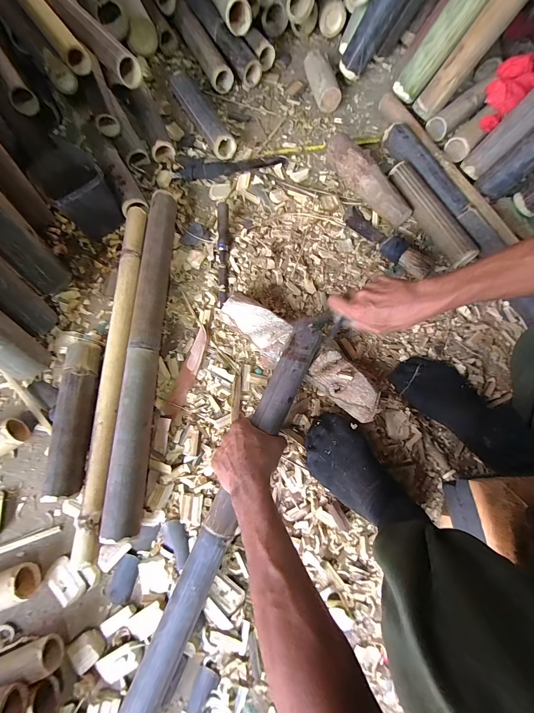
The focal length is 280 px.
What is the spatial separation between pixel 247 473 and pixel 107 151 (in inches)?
29.43

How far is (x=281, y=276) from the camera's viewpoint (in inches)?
23.93

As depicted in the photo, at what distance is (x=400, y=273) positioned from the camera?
615 millimetres

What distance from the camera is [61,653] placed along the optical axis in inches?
16.33

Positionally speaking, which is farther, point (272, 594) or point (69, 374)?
point (69, 374)

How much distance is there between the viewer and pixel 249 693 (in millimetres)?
413

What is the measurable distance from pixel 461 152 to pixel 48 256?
932 millimetres

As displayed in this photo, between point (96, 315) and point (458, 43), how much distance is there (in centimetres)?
95.7

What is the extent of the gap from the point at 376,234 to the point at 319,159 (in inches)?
10.10

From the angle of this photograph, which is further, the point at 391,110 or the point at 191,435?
the point at 391,110

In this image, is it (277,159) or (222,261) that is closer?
(222,261)

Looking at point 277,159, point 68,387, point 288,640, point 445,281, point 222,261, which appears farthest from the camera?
point 277,159

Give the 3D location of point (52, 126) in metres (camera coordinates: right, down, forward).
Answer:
(-0.523, -0.559, 0.691)

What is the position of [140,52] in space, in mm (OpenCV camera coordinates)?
(-336, -804, 751)

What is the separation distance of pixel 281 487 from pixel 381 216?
60.8 cm

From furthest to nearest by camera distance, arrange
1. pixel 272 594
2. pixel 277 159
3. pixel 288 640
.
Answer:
pixel 277 159 → pixel 272 594 → pixel 288 640

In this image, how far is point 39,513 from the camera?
0.483 metres

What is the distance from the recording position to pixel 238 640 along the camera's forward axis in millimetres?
427

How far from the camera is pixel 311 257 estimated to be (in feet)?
2.037

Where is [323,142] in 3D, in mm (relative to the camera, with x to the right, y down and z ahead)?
(141, -536, 711)

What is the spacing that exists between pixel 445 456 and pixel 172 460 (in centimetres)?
48.4

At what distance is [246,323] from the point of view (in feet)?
1.728

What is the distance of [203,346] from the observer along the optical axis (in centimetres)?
55.3
